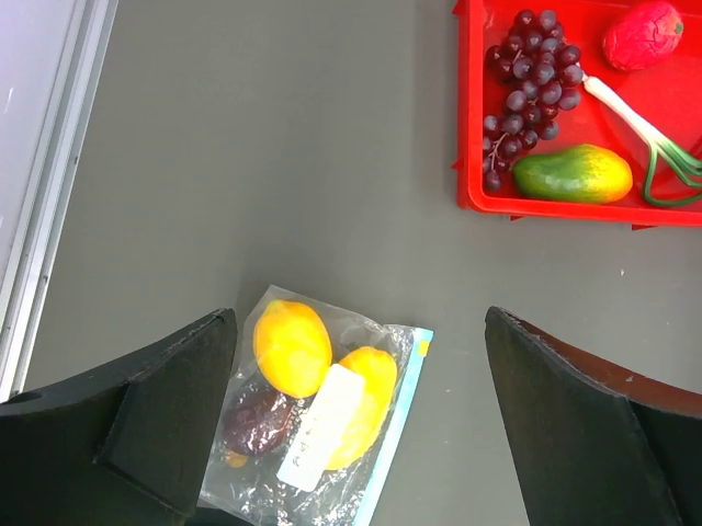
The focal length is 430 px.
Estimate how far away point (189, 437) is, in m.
0.109
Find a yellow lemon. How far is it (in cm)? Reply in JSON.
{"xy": [292, 346], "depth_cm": 36.6}
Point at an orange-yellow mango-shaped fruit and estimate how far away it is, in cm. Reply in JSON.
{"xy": [371, 397], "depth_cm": 37.7}
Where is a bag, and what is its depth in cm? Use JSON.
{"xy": [280, 495], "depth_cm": 37.8}
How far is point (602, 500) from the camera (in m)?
0.076
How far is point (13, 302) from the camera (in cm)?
40.4
